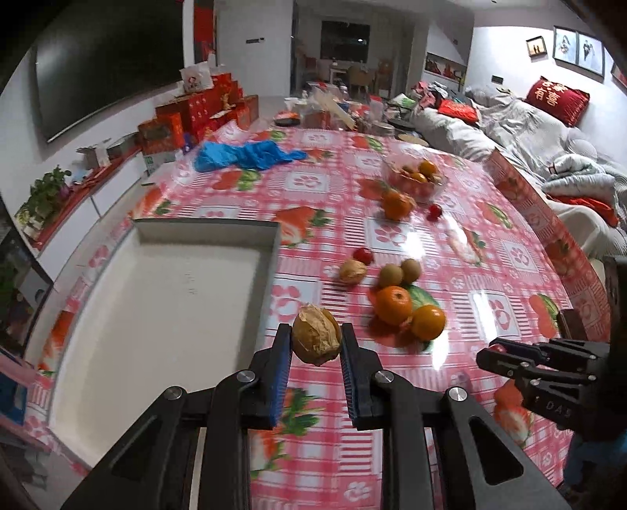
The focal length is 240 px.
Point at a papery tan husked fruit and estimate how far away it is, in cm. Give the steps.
Pixel: (316, 333)
Endpoints: (309, 363), (323, 308)
Size in the image = √((323 − 309)² + (363 − 308)²) = 57 px
Real size ≈ 2.7 cm
Depth = focal length × real size / size in the image = 240 × 2.7 / 57 = 11.4 cm
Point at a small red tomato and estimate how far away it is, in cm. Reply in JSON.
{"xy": [362, 254], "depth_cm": 26.0}
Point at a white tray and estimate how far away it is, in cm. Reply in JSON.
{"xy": [177, 307], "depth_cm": 21.7}
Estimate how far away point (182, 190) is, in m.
0.37
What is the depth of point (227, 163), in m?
0.43
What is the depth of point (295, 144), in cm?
52.5
